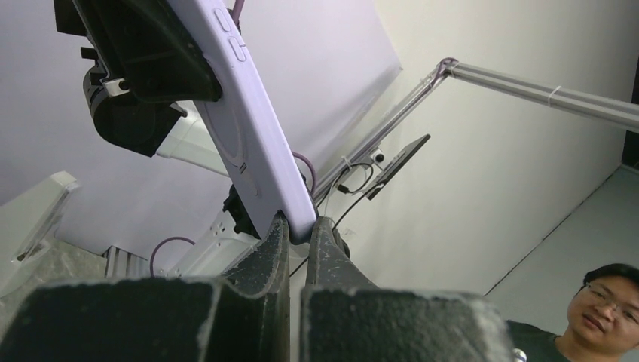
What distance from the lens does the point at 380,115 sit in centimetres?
102.5

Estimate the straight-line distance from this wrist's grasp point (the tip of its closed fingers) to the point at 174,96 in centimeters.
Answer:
10.5

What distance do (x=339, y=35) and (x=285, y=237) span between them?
809mm

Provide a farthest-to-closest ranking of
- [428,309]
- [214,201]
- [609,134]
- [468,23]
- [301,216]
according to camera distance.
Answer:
1. [609,134]
2. [468,23]
3. [214,201]
4. [301,216]
5. [428,309]

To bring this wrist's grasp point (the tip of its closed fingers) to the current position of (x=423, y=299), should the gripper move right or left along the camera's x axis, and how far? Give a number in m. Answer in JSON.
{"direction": "right", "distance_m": 0.017}

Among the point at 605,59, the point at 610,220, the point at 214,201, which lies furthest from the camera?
the point at 610,220

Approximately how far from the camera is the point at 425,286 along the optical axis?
1842 mm

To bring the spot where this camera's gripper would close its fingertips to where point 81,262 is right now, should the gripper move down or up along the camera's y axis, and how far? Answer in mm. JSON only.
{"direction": "down", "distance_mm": 145}

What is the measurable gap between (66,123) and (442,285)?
1927mm

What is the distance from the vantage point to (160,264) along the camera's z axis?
84.5 cm

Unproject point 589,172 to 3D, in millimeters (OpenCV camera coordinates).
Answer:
(1730, -68, 2052)

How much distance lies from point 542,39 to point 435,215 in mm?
830

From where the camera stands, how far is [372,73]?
0.931 m

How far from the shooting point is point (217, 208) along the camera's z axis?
0.827m

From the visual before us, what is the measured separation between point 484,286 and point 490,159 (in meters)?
1.116

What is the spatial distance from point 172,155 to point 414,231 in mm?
1370

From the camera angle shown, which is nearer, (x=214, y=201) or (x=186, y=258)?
(x=186, y=258)

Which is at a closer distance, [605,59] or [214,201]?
[214,201]

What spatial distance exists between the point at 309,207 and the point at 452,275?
2020 millimetres

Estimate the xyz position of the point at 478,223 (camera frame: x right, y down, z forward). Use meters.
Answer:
(0.858, 0.218, 1.742)

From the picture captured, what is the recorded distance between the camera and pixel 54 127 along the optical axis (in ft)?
1.976

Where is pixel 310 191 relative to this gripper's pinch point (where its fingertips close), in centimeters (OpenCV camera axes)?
(-1.6, 0.6, 77.8)

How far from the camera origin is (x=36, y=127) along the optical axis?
1.939ft

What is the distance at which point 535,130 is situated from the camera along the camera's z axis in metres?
1.547

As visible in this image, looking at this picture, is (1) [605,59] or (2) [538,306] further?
(2) [538,306]

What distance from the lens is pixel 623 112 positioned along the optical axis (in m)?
0.543

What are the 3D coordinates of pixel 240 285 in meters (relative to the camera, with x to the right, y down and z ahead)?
(-0.018, 0.023, 0.073)
